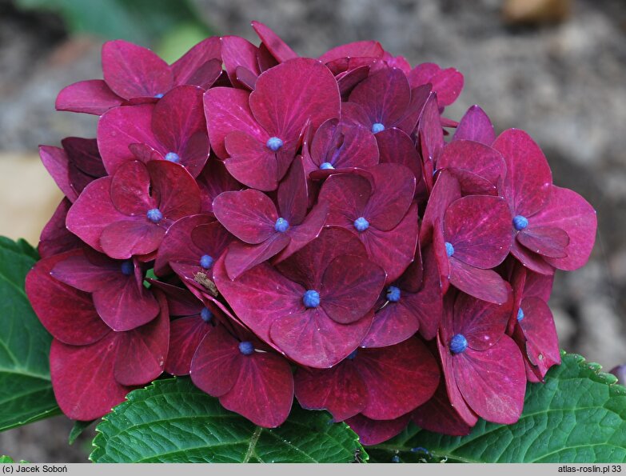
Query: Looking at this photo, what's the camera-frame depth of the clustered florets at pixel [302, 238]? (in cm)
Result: ~26.7 cm
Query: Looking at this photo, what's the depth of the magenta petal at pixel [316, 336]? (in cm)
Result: ~27.1 cm
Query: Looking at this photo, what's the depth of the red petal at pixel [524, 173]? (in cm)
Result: ~30.5 cm
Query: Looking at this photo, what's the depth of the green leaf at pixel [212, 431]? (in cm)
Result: ~29.5 cm
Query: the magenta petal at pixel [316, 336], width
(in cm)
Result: ~2.4 cm
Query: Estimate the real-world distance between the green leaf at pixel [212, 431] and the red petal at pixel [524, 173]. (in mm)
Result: ~118 mm
